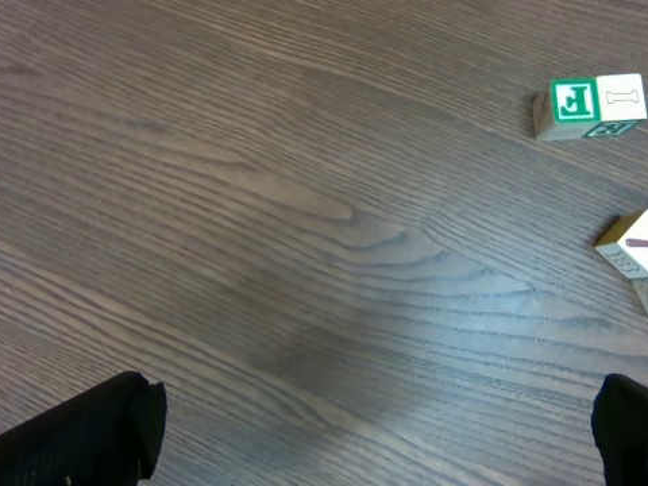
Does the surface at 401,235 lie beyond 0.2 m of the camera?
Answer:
Yes.
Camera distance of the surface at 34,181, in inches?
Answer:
Close to 12.8 in.
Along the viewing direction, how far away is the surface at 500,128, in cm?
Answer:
It's 29.7 cm away.
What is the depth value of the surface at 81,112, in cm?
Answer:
Looks like 32.9 cm.
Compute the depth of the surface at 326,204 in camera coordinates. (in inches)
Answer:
Depth: 11.9 in.
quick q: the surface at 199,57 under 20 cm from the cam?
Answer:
No.
